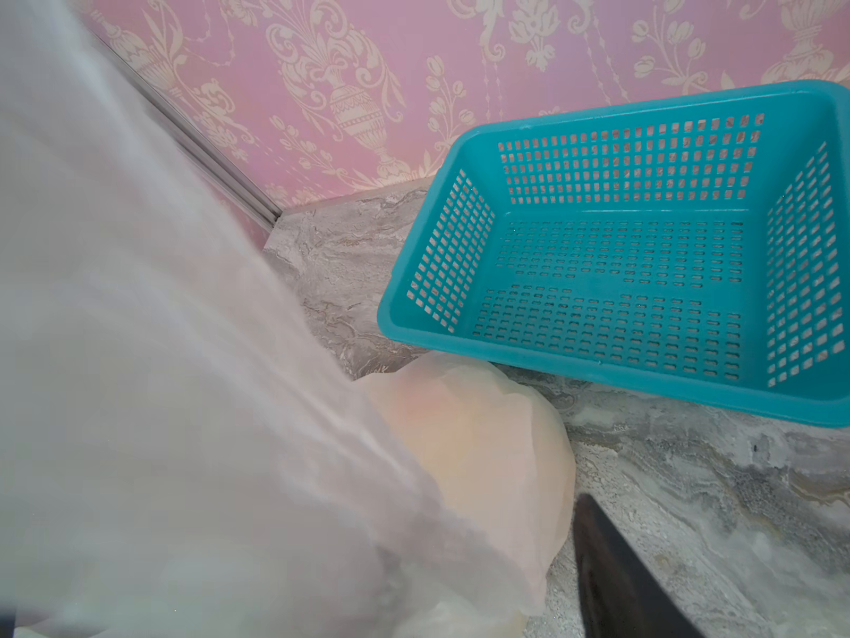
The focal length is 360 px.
In the photo, the basket at (x=652, y=246) is found to the right of the gripper.
Counting only the direction the gripper points, the basket at (x=652, y=246) is ahead of the jaw tips by 32.1 cm.
